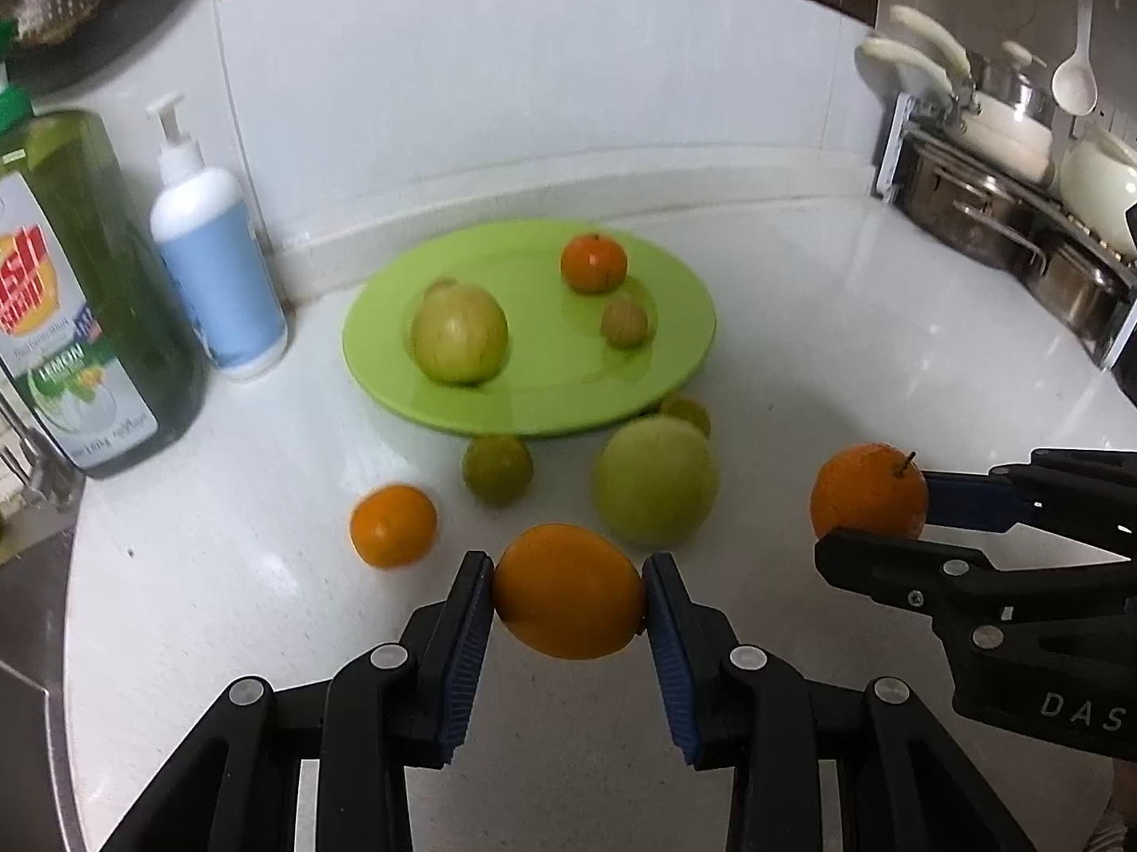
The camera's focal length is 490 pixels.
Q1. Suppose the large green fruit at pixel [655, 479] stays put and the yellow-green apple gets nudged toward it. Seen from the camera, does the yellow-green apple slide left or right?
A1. right

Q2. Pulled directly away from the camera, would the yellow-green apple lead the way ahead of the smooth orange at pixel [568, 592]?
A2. yes

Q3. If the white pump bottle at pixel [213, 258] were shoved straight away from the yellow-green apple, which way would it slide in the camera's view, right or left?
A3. left

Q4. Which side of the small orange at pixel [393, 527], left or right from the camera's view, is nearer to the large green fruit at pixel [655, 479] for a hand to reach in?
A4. right

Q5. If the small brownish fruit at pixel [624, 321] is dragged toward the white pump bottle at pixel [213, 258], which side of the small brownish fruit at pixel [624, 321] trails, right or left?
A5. right

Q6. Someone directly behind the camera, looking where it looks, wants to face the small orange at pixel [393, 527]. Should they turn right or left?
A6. left

